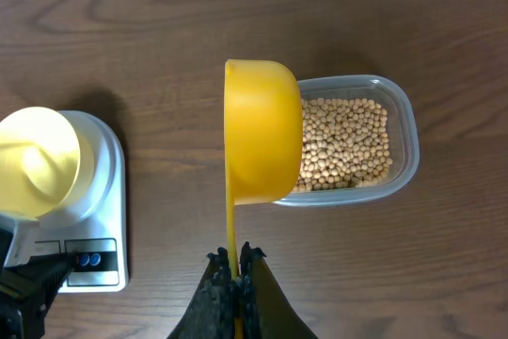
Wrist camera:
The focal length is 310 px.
the pale yellow bowl at pixel 37,163 from gripper fingertips:
0.351 metres
tool tip to the white scale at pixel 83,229 along axis:
0.224 metres
sideways offset of the white scale from fingertips:
0.172 metres left
